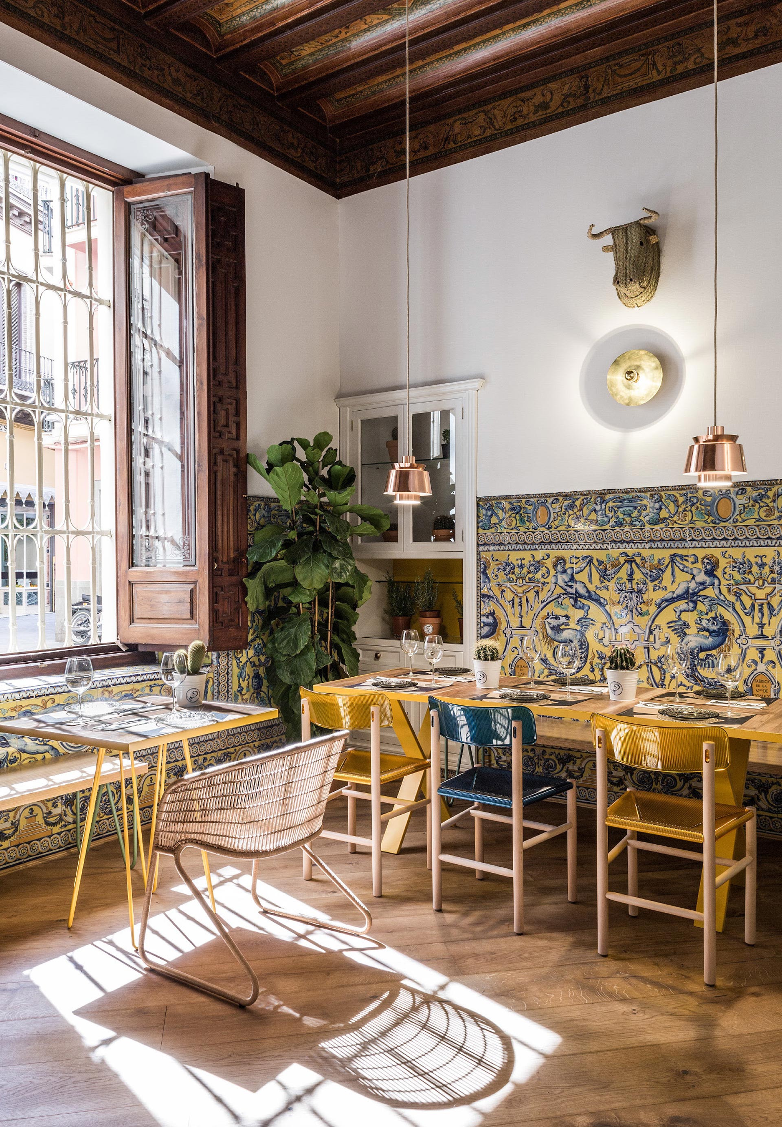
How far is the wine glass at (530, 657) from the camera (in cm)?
508.2
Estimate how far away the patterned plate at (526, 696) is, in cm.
364.5
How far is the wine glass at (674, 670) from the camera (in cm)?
450.4
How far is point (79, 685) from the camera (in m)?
3.463
